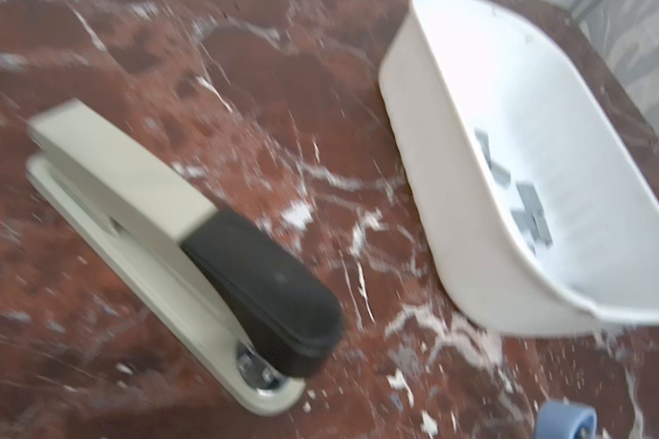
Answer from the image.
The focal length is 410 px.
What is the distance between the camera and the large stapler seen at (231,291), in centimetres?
14.1 centimetres
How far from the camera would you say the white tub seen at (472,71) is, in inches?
14.4 inches
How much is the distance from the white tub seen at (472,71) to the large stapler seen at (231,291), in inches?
13.0 inches
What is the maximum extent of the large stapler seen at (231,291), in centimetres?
14.6 centimetres
